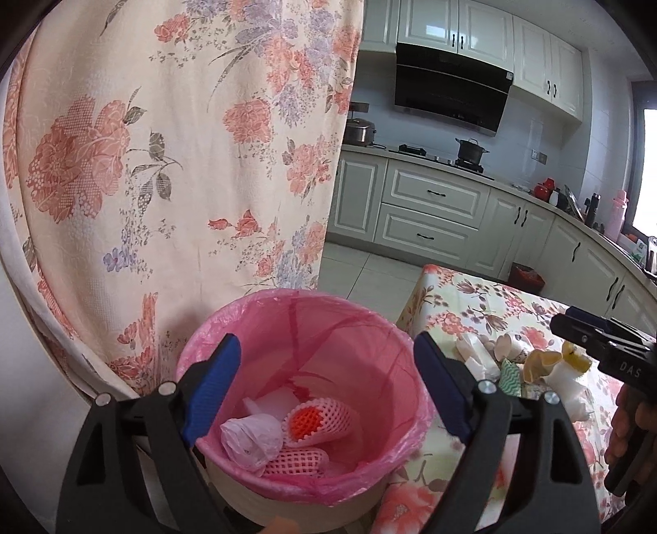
camera distance difference the point at x=522, y=143 vs the point at x=270, y=277 - 104.2cm
camera distance difference the point at x=394, y=121 vs the point at x=196, y=389 - 180.3cm
camera distance difference the point at x=472, y=214 vs the point at x=500, y=375 - 125.1cm
camera depth of the point at x=313, y=125 - 47.2cm
distance the point at x=313, y=125 to the point at x=196, y=389 - 53.1cm
